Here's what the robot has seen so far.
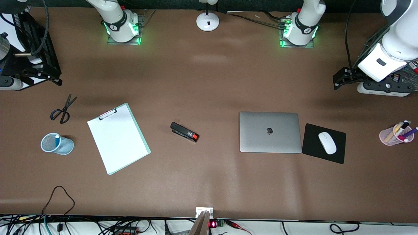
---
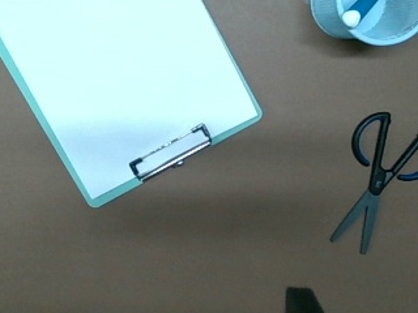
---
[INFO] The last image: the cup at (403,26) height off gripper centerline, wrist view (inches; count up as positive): 4.2
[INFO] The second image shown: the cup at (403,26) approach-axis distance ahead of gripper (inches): 12.6
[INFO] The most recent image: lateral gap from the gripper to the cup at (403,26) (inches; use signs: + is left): -9.0
